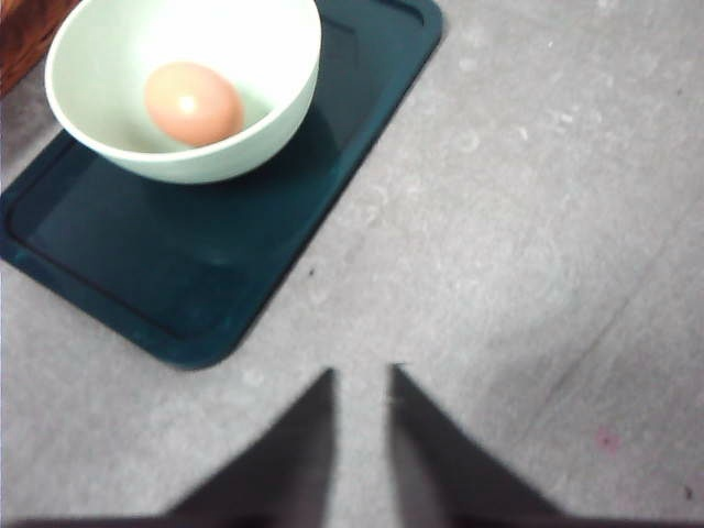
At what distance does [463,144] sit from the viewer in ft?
0.932

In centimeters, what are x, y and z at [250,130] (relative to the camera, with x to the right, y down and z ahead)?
(-4.8, -5.7, 21.4)

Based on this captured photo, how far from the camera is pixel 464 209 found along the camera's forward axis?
0.881 feet

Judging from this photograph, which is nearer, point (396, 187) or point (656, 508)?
point (656, 508)

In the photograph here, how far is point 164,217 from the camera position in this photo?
0.890 feet

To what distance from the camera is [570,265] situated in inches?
9.98

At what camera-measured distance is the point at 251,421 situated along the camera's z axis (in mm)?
231

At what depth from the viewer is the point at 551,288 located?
24.9 centimetres

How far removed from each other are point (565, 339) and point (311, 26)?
0.637ft

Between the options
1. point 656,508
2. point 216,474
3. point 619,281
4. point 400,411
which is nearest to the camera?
point 216,474

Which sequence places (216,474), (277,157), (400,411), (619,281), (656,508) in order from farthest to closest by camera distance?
(277,157) > (619,281) > (656,508) > (400,411) > (216,474)

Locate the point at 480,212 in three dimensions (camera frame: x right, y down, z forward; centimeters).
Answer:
(6.4, -2.7, 26.7)

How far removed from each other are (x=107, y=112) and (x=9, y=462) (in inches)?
6.87

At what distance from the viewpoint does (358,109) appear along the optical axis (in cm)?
29.3

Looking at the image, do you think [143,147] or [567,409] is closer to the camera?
[567,409]

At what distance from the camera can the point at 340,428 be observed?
22.9 centimetres

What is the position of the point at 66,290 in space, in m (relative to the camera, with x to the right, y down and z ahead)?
(-0.149, 0.014, 0.253)

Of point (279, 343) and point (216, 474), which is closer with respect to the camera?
point (216, 474)

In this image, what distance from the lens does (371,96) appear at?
0.296 m

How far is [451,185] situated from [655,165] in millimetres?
111

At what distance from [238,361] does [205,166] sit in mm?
94

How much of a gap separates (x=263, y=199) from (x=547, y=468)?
0.191 m

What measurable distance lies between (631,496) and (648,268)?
0.108 meters
